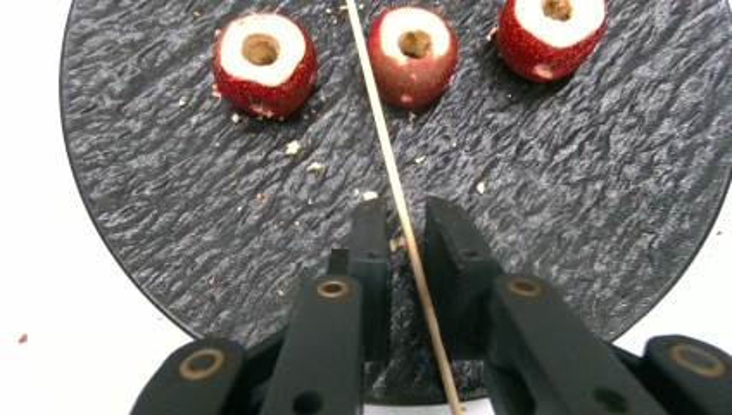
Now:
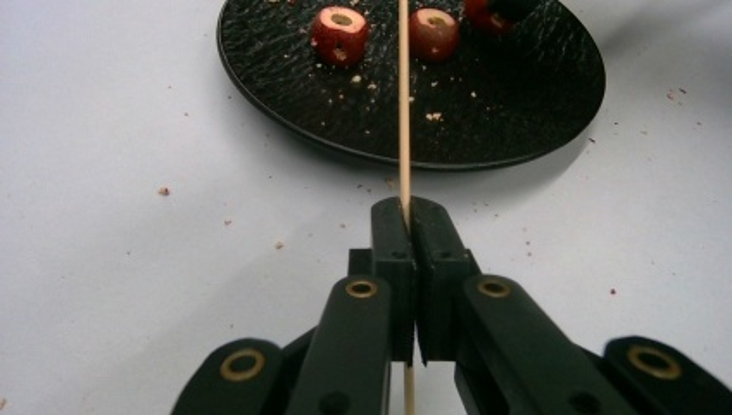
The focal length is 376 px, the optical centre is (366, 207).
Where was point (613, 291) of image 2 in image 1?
out of view
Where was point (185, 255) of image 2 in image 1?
out of view
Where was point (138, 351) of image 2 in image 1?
out of view
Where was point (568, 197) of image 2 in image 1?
hidden
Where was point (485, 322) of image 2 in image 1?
on the gripper
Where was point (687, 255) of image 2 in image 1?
out of view
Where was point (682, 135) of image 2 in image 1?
out of view
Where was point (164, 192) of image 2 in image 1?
[28, 334]
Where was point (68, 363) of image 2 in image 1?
out of view
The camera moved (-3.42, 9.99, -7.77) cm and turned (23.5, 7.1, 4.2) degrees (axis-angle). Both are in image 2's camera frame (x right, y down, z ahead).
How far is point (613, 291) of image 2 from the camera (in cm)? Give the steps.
Match in image 1: out of view, so can't triangulate
Depth by eye ≈ 15.0 cm
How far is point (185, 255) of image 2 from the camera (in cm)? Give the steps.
Match in image 1: out of view, so can't triangulate
Depth by eye ≈ 14.4 cm
